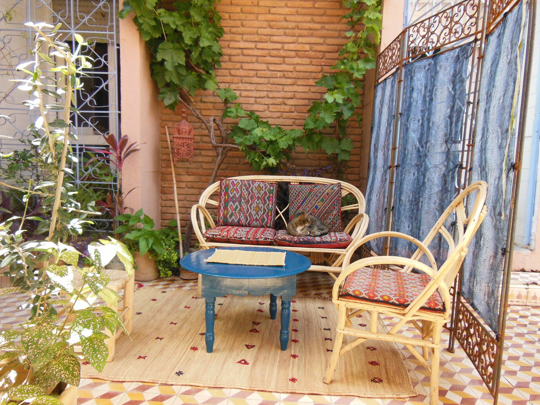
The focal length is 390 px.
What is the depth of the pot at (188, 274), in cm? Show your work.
Edges: (179, 271), (198, 277)
Real size ≈ 16.4 cm
Apparent size = √((198 − 179)² + (277 − 271)²) = 20 px
Depth = focal length × real size / apparent size = 390 × 16.4 / 20 = 319.8 cm
